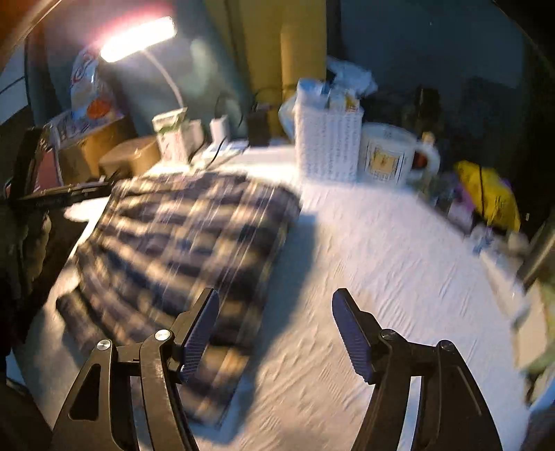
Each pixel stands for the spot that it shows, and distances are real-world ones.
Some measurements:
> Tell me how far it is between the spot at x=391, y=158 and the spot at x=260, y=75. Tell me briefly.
Estimated: 256 mm.
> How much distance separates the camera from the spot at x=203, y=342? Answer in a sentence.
The camera is 83 mm from the spot at x=203, y=342.
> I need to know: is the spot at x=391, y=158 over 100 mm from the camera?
Yes.
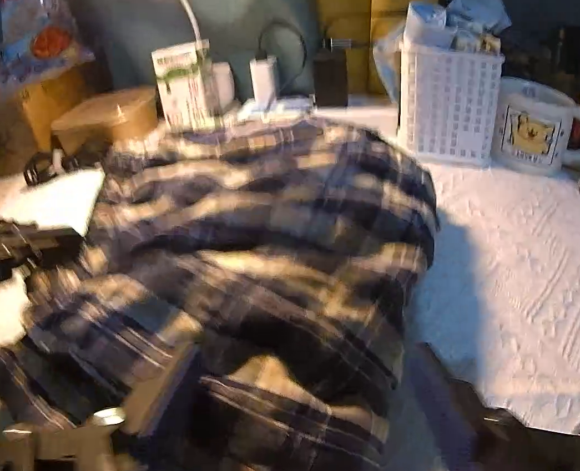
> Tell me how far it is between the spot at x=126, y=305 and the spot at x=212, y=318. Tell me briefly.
Estimated: 41 mm.
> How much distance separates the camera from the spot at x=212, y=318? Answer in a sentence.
The camera is 127 mm from the spot at x=212, y=318.
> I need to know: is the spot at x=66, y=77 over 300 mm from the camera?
Yes.
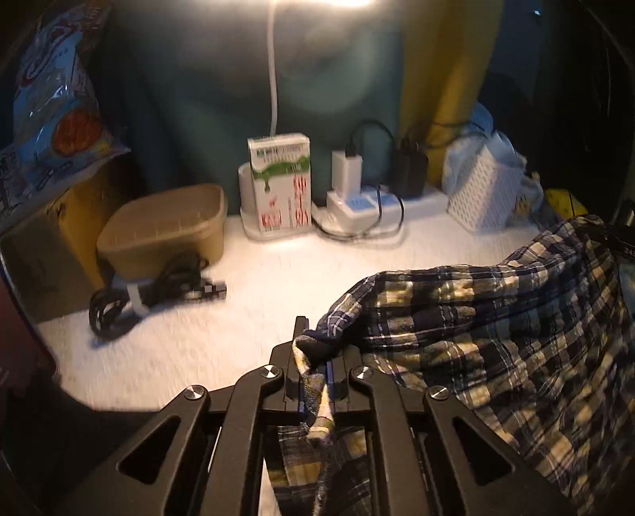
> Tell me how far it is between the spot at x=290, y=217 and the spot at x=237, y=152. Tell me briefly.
Estimated: 109 mm.
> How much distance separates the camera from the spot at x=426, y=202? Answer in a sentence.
The camera is 318 mm from the spot at x=426, y=202.
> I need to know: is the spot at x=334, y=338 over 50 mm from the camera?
Yes.
